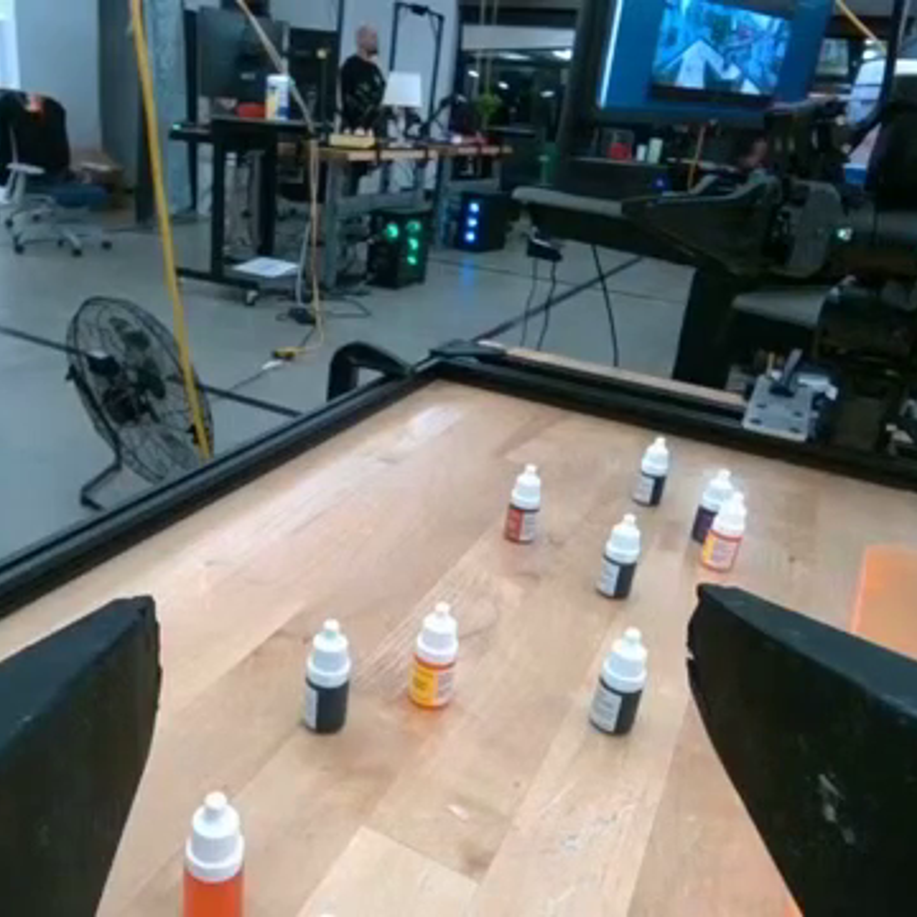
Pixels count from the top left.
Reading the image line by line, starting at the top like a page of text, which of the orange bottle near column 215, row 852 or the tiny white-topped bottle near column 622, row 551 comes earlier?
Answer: the tiny white-topped bottle
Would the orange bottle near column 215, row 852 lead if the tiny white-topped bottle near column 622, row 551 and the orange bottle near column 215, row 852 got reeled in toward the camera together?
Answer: yes
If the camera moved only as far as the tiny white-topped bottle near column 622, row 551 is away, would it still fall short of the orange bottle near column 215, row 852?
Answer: no
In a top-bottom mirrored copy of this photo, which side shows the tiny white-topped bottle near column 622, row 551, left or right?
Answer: right
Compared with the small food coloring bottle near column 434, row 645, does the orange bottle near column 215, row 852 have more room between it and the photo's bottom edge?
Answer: no
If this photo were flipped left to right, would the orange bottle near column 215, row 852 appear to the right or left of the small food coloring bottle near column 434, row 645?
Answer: right
